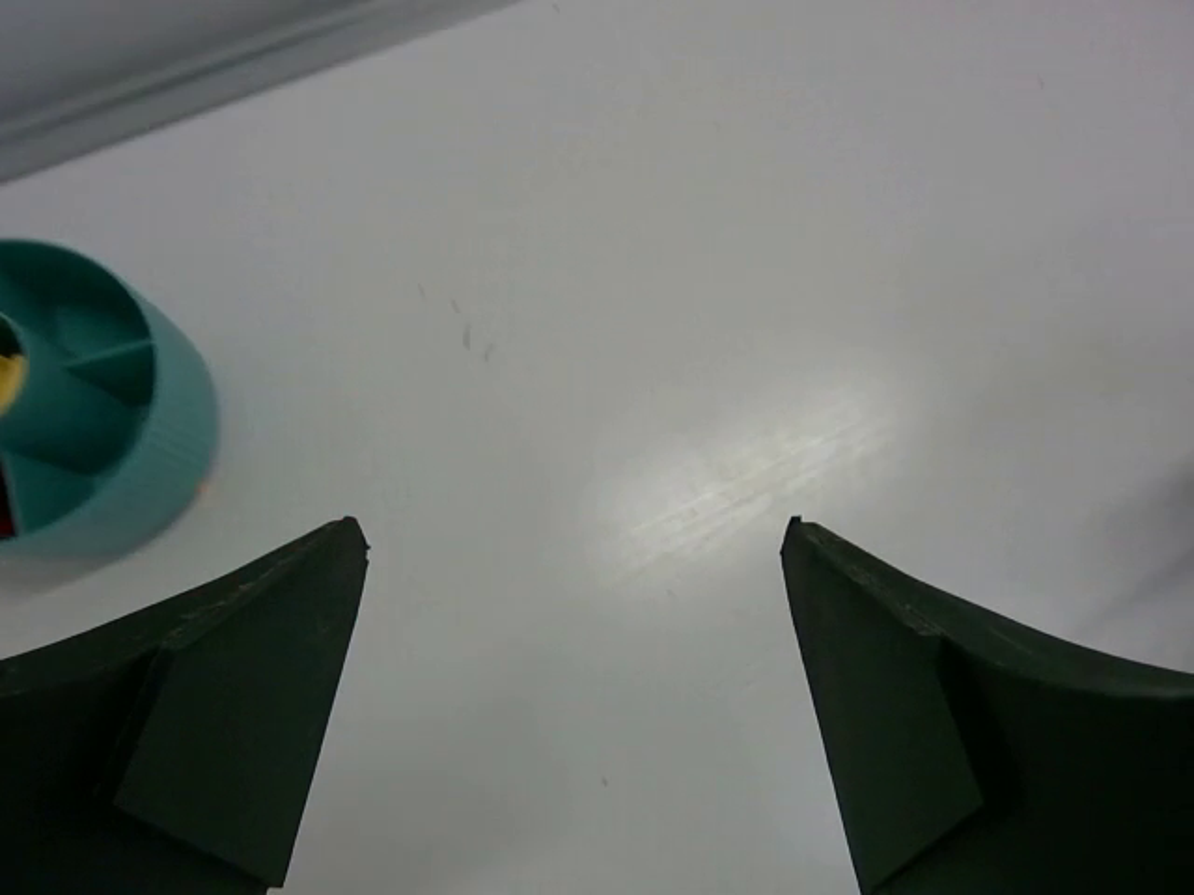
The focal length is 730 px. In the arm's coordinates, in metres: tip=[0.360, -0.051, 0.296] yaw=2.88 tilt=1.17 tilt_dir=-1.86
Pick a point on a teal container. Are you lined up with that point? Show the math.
Teal container: at (105, 390)
Spot straight below the gripper: (562, 624)
Error right in the picture ~ -0.232 m
Error up in the picture ~ 0.113 m
Picture right, in the arm's axes = (cos(yaw), sin(yaw)) = (cos(2.88), sin(2.88)) = (-0.966, 0.259)
Picture up, in the arm's axes = (-sin(yaw), cos(yaw)) = (-0.259, -0.966)
Move = error right * picture right + error up * picture up = -0.232 * (-0.966, 0.259) + 0.113 * (-0.259, -0.966) = (0.195, -0.169) m
Target = tip + move = (0.360, -0.051) + (0.195, -0.169) = (0.555, -0.220) m
Distance to move = sqrt(0.195**2 + (-0.169)**2) = 0.258 m
Lined up (within 0.02 m)? 0.258 >= 0.02, so no
